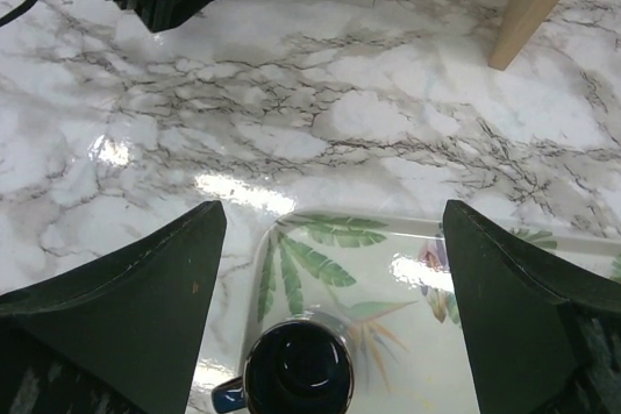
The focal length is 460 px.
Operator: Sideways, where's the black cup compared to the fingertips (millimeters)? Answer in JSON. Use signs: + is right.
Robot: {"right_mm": -29}
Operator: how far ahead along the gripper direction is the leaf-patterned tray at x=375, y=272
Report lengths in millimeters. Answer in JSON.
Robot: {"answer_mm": 73}
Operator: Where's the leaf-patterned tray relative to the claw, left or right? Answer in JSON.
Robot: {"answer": "right"}
